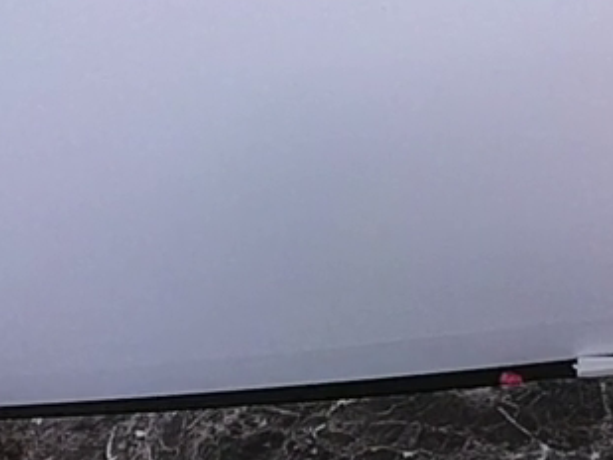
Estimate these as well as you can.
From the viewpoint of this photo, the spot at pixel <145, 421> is 70 centimetres away.
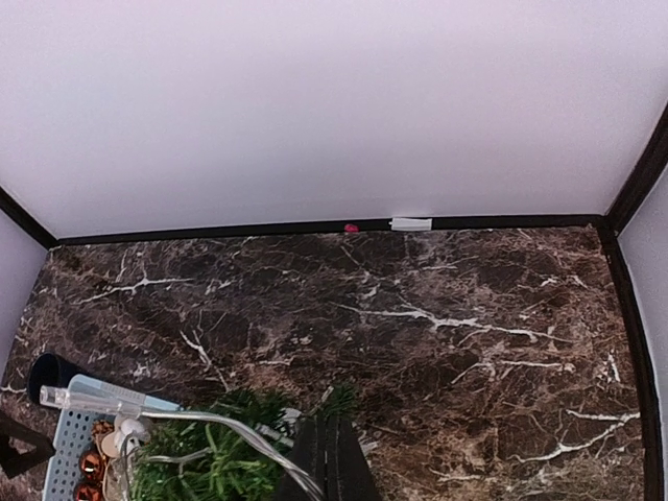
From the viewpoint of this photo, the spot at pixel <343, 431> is 8 centimetres away.
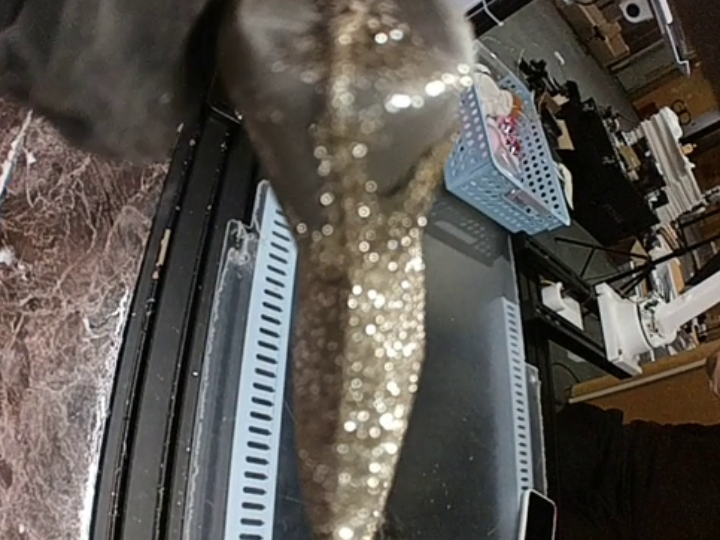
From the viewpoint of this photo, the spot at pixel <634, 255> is 364 centimetres away.
